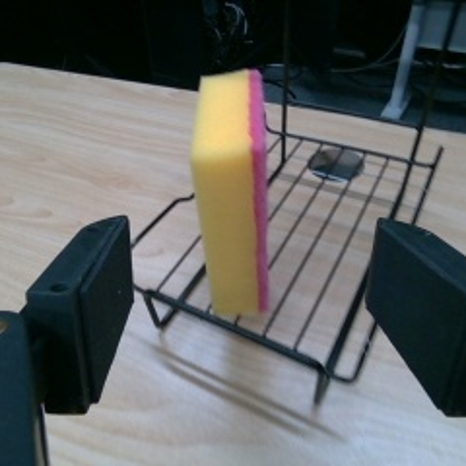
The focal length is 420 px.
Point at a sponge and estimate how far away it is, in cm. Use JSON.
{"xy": [228, 160], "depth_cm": 16.1}
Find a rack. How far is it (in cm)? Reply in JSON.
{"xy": [342, 185], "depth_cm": 35.5}
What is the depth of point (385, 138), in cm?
39.9
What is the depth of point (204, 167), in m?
0.16
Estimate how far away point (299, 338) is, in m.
0.26
